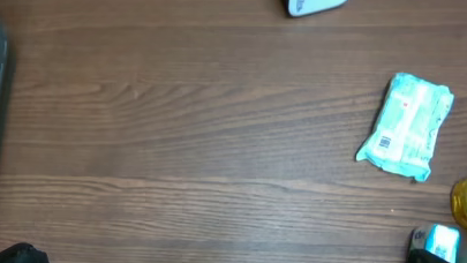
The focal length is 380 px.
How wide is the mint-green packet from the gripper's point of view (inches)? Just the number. 2.6
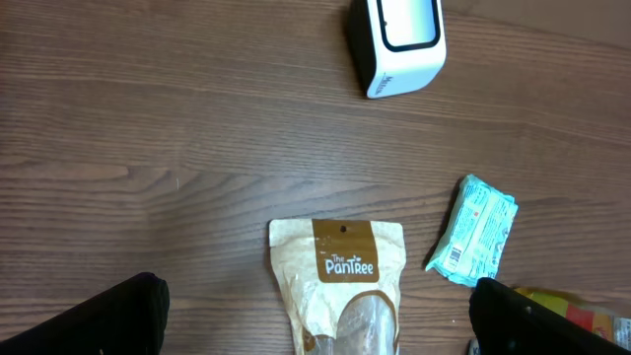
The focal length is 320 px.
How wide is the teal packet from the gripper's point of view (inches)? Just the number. 2.8
